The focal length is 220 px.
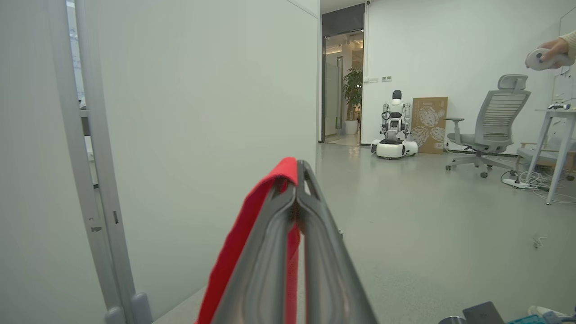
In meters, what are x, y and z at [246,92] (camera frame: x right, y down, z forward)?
(-0.158, -0.247, 0.849)

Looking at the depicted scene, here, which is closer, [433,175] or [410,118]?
[433,175]

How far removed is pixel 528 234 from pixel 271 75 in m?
1.862

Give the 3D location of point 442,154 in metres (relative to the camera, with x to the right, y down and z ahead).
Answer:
(2.507, -0.023, 3.496)

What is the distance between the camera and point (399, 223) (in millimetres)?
1504

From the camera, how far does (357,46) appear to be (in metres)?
4.336

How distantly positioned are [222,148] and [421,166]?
294.7 cm

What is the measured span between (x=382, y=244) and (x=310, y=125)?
2.672 feet

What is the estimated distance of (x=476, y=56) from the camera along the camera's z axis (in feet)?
10.216

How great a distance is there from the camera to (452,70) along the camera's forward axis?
3330 millimetres

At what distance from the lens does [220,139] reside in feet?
2.568

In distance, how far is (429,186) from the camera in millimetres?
2178

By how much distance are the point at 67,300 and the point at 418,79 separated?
448.0 centimetres

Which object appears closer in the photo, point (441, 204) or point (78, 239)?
point (78, 239)

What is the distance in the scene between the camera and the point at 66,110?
45.4 centimetres

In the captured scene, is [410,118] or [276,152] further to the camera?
[410,118]

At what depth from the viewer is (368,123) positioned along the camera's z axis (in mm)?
4266

